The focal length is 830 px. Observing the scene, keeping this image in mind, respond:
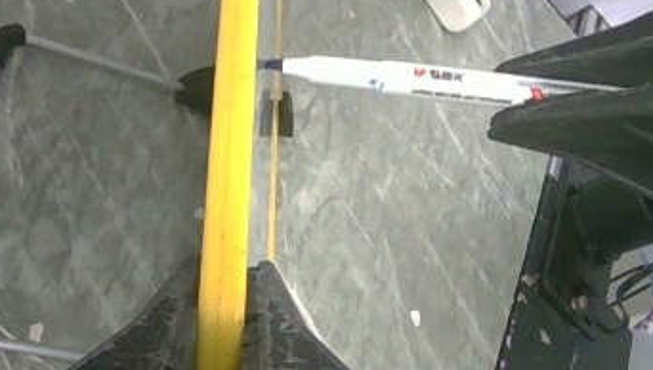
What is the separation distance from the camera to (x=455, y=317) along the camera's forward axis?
1.766 ft

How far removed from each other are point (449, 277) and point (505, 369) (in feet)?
0.228

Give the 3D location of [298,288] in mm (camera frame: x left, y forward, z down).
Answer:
(16, 456, 57)

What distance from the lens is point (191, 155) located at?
439mm

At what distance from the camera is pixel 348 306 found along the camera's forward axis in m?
0.477

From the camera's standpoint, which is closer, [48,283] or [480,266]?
[48,283]

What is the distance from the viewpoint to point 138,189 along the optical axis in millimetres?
406

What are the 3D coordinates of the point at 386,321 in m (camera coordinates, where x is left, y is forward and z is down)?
(-0.035, 0.494, 0.081)

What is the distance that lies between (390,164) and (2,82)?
0.262 meters

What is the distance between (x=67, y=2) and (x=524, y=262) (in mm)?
371

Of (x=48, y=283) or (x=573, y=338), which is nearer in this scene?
(x=48, y=283)

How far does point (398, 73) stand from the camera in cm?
24.1

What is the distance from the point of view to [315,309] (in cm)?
45.9

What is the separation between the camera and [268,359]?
0.323 ft

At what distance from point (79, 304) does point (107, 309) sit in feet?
0.048

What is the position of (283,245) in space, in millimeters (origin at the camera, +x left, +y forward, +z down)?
(25, 461, 34)

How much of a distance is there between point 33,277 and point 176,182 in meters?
0.098

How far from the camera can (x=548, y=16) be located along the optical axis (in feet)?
2.612

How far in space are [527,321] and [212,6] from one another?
305mm

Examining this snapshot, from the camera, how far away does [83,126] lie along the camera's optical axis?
15.62 inches
